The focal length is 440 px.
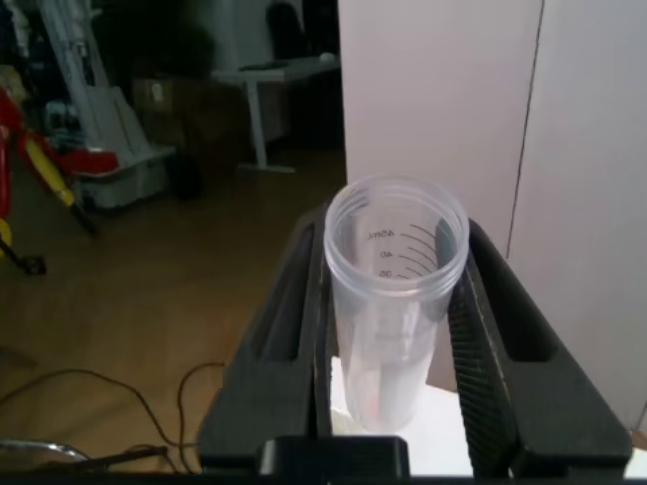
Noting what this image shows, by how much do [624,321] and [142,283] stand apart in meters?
1.89

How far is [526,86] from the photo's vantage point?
88.9 centimetres

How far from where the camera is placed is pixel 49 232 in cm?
261.9

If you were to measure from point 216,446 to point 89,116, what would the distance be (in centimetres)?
287.4

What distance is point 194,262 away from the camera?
86.47 inches

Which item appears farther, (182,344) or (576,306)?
(182,344)

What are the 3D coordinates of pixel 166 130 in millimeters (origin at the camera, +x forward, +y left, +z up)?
(2859, 1012, 729)

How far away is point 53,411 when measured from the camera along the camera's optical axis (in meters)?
1.45

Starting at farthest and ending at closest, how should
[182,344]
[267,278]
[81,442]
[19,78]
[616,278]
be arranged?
[19,78]
[267,278]
[182,344]
[81,442]
[616,278]

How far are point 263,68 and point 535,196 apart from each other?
249.1cm

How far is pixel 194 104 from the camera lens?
289.3 centimetres

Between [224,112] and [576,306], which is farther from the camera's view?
[224,112]

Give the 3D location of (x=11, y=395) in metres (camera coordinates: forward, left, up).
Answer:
(1.531, 1.066, -0.524)

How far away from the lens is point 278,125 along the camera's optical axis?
345.9 cm

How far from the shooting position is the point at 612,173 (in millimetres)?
897

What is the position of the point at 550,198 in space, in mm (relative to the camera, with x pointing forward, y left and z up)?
(979, -526, 101)

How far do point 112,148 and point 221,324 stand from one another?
4.965 feet

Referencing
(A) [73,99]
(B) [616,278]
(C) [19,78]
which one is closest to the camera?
(B) [616,278]

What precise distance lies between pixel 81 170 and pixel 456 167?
2.33m

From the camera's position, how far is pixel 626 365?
42.65 inches

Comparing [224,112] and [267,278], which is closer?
[267,278]

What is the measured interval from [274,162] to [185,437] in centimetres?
236.5

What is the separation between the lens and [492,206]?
3.404 ft
